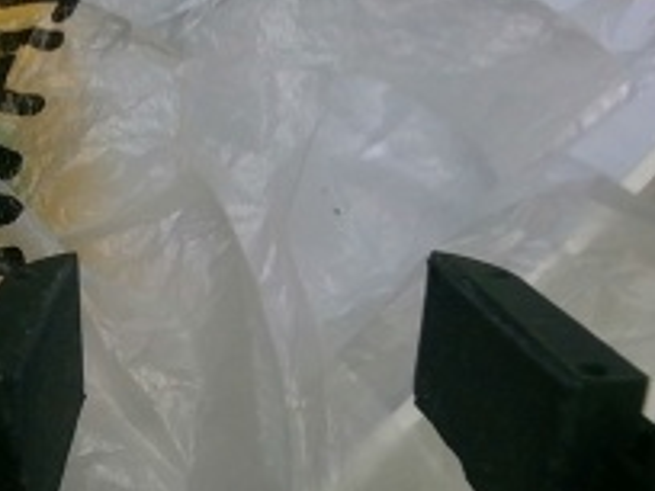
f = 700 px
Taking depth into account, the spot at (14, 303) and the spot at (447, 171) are 23.4 cm apart.
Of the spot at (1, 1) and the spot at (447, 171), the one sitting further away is the spot at (447, 171).
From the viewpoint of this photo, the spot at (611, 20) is 37.7 cm away.
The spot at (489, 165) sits 29.6 cm from the camera.
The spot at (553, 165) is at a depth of 30.4 cm.
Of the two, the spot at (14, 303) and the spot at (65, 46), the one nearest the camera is the spot at (14, 303).
